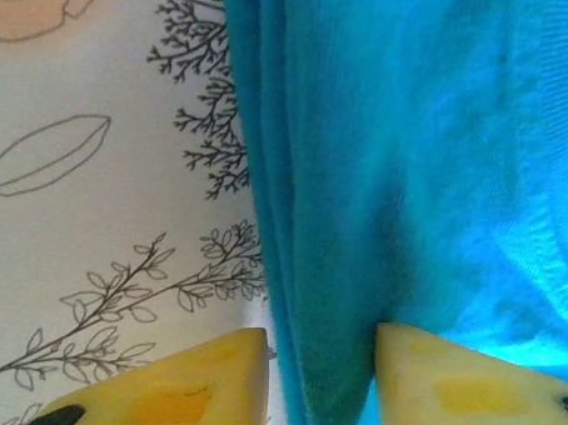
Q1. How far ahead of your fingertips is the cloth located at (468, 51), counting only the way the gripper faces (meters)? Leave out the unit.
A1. 0.025

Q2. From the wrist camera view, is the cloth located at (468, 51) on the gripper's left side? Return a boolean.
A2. false

